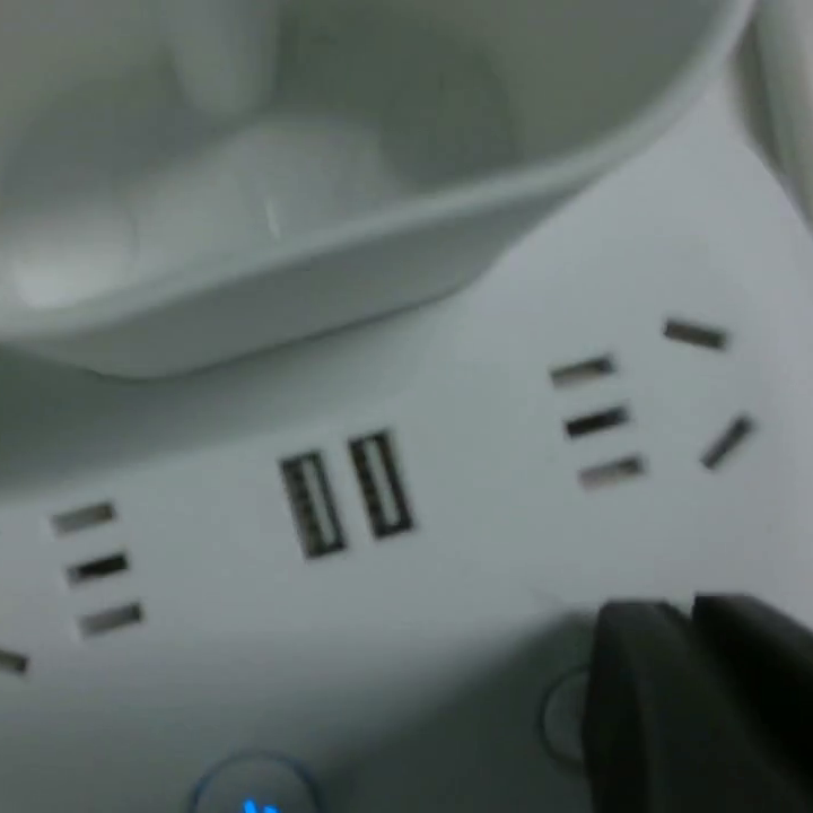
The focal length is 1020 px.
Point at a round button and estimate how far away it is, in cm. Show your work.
Location: (260, 780)
Edges: (199, 781), (314, 781)
Apparent size = 314 − 199 = 115 px
Actual size ≈ 1.4 cm
Distance = focal length × actual size / apparent size = 1020 × 1.4 / 115 = 12.4 cm
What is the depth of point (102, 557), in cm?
12.0
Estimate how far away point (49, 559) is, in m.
0.120
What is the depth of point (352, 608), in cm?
12.1
